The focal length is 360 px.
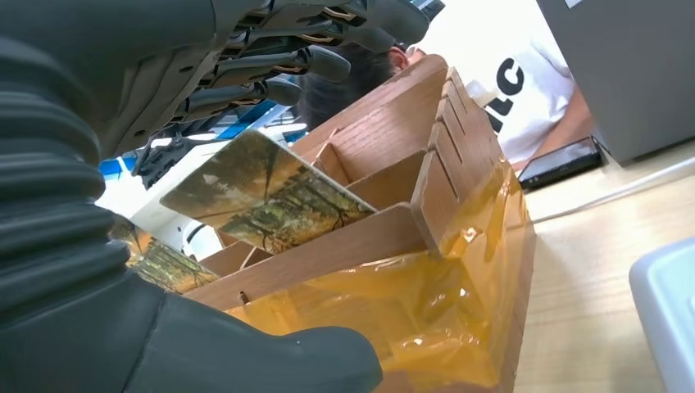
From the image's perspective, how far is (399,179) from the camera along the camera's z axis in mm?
125

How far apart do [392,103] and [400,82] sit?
0.012 meters

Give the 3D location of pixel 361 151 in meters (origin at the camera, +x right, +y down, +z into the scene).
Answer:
(0.009, -0.029, 0.216)

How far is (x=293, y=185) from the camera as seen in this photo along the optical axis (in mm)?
98

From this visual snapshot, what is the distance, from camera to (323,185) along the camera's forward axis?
9.8 centimetres

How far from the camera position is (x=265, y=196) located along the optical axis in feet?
0.335

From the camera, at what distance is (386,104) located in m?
0.206

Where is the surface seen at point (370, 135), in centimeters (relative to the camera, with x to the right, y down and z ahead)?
(1.4, -3.8, 21.3)

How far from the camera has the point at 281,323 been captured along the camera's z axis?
0.429 feet

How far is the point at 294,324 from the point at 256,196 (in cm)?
5.3

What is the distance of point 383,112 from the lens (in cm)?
20.7

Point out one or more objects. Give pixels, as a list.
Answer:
- box (442, 237)

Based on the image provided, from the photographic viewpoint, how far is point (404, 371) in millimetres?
104
